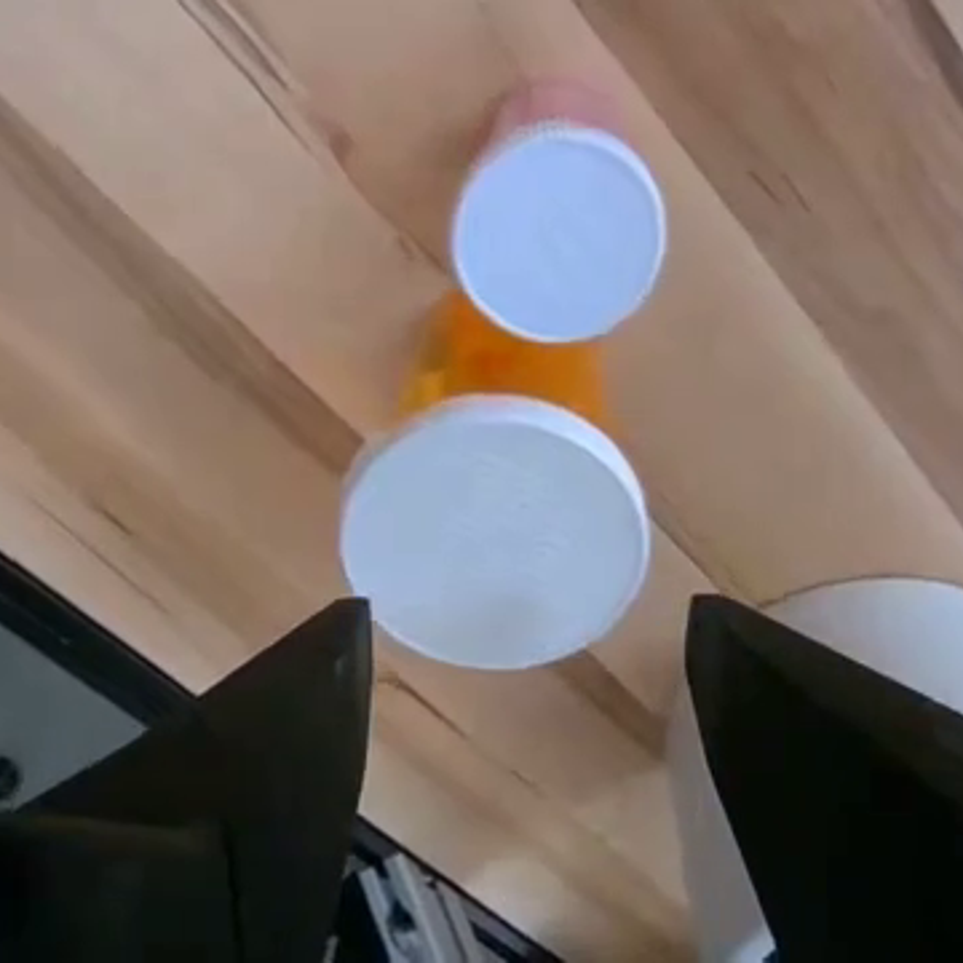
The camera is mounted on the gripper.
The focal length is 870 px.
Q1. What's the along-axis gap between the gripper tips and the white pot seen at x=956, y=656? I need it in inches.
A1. 2.7 inches

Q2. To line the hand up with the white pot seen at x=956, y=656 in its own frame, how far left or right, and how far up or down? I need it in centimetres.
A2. 9.8 centimetres right, then 4.7 centimetres down

